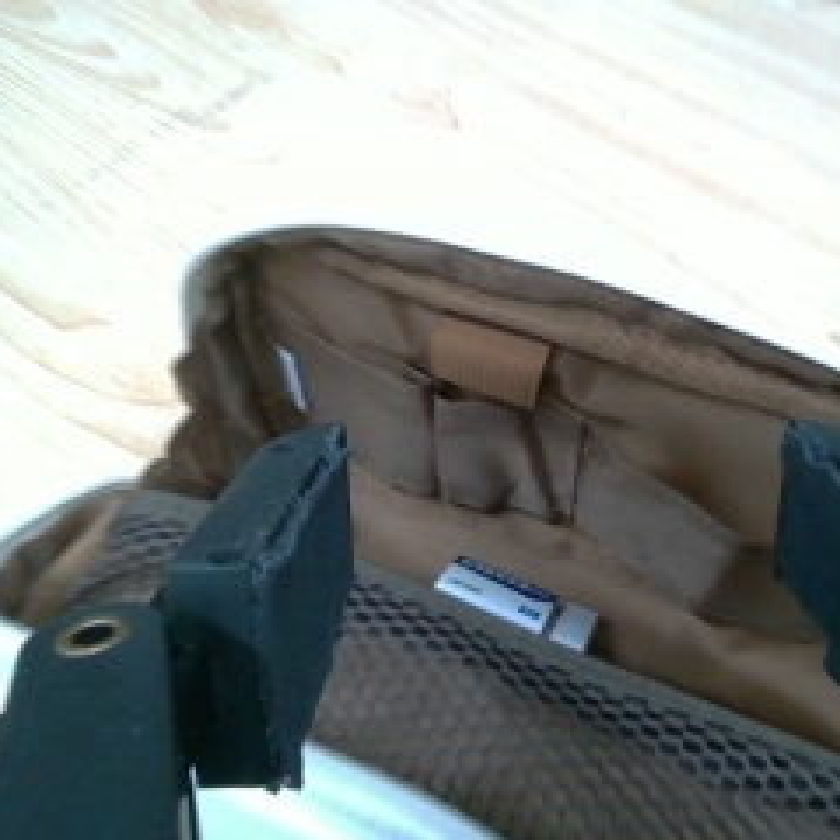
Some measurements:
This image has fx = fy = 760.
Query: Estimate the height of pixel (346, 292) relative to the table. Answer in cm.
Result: About 8.5cm
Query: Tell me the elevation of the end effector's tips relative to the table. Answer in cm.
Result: About 11.5cm
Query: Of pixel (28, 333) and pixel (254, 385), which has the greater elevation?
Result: Pixel (254, 385)
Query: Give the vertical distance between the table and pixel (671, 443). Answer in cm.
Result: About 7.2cm
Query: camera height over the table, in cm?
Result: About 21.6cm
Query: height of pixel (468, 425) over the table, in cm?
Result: About 5.6cm
